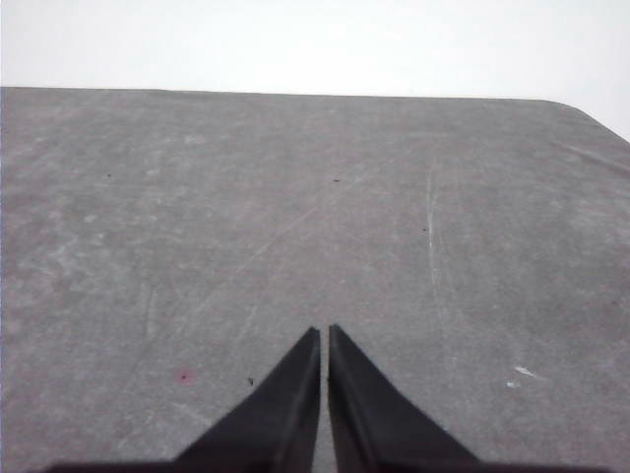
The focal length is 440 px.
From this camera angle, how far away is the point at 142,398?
0.235 meters

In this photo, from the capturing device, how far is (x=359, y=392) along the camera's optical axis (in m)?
0.087

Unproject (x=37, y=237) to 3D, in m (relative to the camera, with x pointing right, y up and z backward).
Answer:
(-0.224, -0.002, -0.351)

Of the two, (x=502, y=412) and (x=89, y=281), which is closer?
(x=502, y=412)

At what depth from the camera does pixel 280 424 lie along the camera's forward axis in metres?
0.076

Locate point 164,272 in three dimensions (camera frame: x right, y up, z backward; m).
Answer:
(-0.114, -0.027, -0.322)

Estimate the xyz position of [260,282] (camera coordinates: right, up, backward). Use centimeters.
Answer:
(-4.5, -3.4, -31.7)

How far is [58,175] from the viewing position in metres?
0.440

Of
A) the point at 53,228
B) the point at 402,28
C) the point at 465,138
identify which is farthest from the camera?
the point at 402,28

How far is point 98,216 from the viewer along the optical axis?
0.381m

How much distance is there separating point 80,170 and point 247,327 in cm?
28.8

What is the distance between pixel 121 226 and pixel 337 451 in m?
0.319

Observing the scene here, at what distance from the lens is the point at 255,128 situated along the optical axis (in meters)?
0.568

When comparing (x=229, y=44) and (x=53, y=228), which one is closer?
(x=53, y=228)

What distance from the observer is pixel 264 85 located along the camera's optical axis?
2.240 feet

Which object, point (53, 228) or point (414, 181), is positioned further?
point (414, 181)

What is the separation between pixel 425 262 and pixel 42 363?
0.259m

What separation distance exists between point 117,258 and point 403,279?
8.35 inches

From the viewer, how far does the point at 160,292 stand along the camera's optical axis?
30.4 centimetres

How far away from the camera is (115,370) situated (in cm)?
25.0

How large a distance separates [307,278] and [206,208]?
0.436 ft

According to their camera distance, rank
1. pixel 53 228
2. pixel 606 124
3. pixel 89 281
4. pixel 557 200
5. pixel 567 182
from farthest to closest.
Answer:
pixel 606 124
pixel 567 182
pixel 557 200
pixel 53 228
pixel 89 281

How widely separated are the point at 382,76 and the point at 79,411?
59.9 centimetres
